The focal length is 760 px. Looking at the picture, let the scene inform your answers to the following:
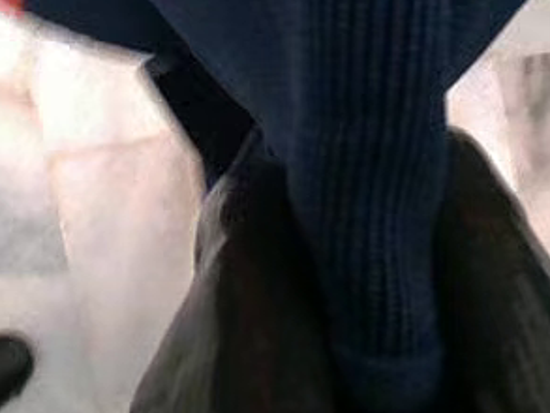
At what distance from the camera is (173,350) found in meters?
0.063

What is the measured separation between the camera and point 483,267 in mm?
65

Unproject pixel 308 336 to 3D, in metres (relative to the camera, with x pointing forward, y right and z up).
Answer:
(0.060, 0.003, -0.010)

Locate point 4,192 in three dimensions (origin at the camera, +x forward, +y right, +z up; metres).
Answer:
(0.790, -0.285, 0.015)

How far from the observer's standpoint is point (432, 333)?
0.063 m

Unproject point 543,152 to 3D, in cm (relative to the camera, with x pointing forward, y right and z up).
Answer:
(86.9, 30.6, 6.1)

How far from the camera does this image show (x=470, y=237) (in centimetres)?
6.8

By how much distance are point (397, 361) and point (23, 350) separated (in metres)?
0.690

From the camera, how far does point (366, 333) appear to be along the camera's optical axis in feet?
0.205

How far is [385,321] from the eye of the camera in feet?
0.204

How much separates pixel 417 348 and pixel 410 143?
17 mm

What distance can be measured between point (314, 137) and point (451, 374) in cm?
2.2

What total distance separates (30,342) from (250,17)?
2.352 ft

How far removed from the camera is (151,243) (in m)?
0.787

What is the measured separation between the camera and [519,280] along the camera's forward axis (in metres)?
0.064

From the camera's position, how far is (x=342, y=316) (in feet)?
0.208
